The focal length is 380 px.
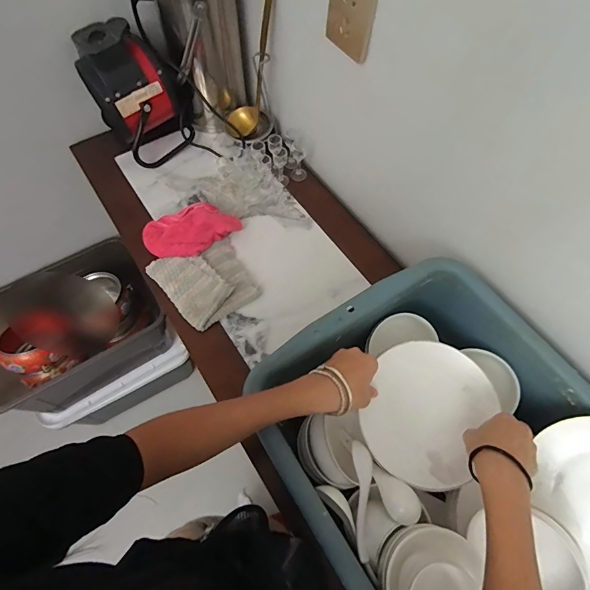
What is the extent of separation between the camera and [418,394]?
51.9 cm

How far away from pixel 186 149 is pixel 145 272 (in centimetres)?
34.4

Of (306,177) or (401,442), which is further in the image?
(306,177)

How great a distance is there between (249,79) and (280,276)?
49.7 cm

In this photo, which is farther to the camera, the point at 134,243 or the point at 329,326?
the point at 134,243

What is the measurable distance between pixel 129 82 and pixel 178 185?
212 mm

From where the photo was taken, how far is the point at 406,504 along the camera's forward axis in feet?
1.523

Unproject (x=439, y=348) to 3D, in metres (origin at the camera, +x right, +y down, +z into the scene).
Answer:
(0.203, 0.076, 0.529)

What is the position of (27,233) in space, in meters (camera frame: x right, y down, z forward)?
(-0.740, -0.169, 1.043)

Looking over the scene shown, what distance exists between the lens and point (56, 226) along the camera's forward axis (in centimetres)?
108.2

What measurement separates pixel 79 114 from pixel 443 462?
1.077 m

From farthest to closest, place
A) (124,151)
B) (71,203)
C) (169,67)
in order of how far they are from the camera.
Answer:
1. (71,203)
2. (124,151)
3. (169,67)

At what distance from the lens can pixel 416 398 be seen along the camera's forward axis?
51.9cm

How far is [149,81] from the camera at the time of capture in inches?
29.35

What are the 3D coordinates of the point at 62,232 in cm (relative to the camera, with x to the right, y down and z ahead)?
(-68.5, -18.4, 110.9)

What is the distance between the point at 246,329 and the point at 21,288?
0.837 m

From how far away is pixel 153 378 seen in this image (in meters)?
1.259

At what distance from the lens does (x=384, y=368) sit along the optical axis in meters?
0.529

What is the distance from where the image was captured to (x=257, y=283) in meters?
0.712

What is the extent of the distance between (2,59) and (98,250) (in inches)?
23.90

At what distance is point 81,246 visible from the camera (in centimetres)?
117.8

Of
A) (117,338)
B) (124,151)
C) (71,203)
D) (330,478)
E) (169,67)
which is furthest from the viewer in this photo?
(117,338)

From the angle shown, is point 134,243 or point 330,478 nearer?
point 330,478
